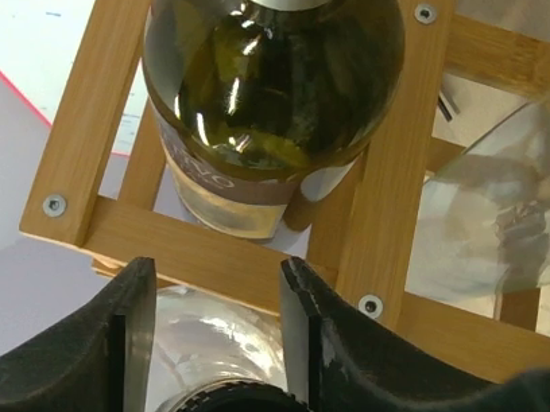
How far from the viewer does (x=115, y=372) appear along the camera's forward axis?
88 mm

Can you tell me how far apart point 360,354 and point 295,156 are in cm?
7.9

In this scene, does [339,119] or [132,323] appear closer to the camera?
[132,323]

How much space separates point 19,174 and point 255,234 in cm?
55.6

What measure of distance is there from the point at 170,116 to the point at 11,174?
59.2cm

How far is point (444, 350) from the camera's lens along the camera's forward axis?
0.189 meters

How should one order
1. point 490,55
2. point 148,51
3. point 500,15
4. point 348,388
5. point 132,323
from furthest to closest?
point 500,15 → point 490,55 → point 148,51 → point 132,323 → point 348,388

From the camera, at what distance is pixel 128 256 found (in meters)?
0.187

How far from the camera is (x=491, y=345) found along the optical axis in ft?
0.628

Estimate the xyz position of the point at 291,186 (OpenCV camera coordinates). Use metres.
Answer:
(0.005, -0.006, 0.174)

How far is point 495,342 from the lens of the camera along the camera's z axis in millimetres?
192

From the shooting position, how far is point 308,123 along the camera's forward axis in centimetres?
14.9

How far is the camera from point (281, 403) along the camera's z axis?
0.085m

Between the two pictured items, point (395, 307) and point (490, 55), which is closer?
point (395, 307)

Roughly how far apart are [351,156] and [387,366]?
0.094m

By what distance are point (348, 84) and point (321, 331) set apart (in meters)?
0.070

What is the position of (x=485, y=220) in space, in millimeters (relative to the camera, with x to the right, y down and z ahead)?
(76, 5, 219)

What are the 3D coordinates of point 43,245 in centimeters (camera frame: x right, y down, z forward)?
(-33.6, 5.8, 82.3)

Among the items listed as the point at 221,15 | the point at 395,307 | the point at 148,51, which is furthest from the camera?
the point at 395,307

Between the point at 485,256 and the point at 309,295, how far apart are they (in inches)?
5.32

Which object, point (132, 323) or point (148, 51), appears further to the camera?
point (148, 51)

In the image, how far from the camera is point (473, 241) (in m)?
0.228

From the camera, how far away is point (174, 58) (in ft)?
0.489
